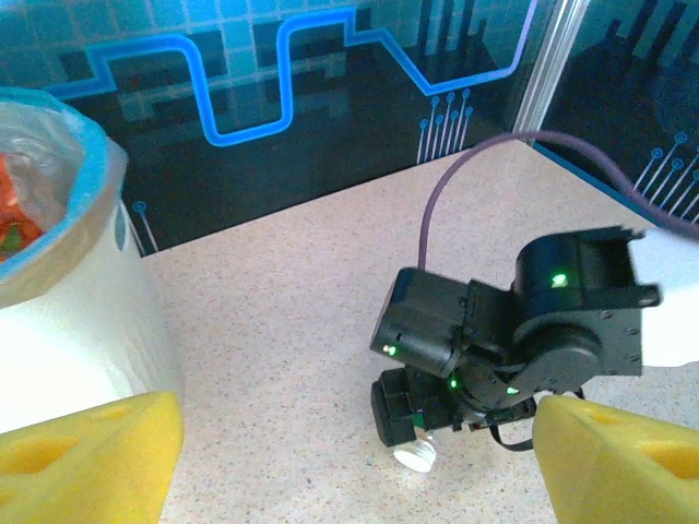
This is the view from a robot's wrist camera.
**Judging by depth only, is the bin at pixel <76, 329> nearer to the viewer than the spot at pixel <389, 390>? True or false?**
True

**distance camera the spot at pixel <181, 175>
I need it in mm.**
592

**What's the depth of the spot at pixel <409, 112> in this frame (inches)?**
29

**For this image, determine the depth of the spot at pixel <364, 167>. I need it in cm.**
76

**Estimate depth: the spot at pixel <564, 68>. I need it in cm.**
81

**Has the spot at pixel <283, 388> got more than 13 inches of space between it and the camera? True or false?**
True

